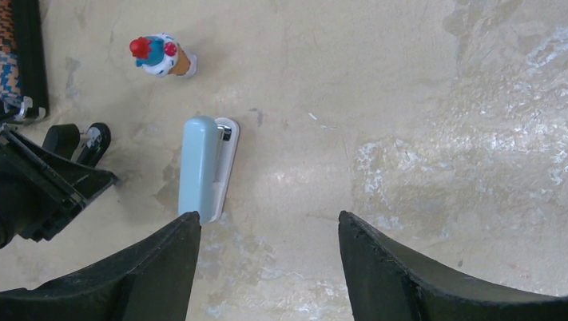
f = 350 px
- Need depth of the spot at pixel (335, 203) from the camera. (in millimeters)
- 303 millimeters.
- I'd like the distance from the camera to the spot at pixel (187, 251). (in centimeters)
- 12.5 centimeters.
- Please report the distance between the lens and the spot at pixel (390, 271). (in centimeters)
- 8.3 centimeters.
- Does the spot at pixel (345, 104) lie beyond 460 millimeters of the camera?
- No.
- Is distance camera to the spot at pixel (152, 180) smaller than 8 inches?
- No.
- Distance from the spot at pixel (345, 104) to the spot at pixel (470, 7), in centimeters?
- 11.2 centimeters.
